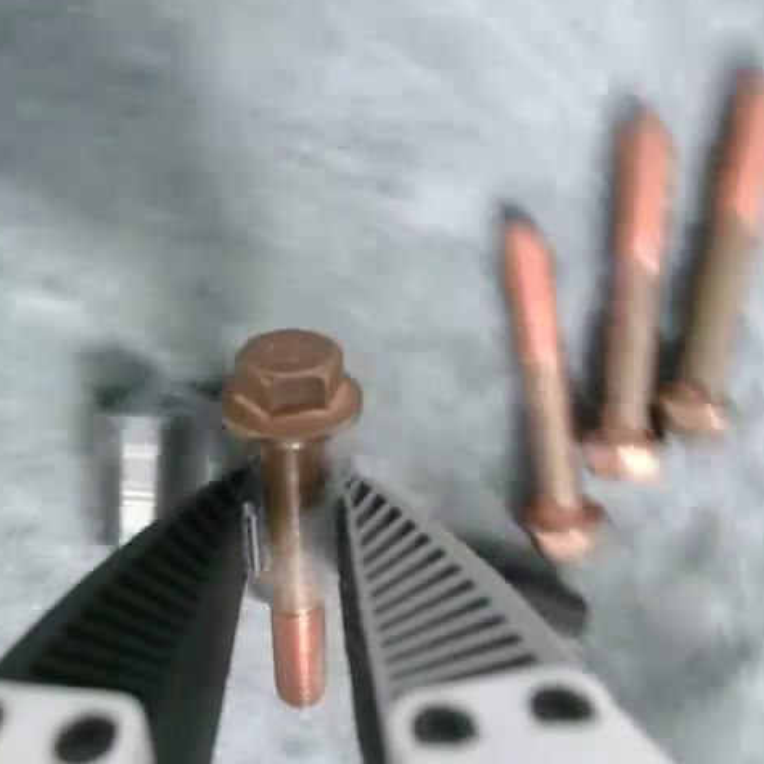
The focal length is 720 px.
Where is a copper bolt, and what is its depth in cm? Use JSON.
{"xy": [623, 446], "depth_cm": 15.6}
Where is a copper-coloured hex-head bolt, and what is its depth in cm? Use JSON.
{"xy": [694, 409], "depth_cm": 15.5}
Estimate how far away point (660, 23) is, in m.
0.143
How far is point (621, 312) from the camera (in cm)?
15.4
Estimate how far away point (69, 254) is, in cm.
15.3
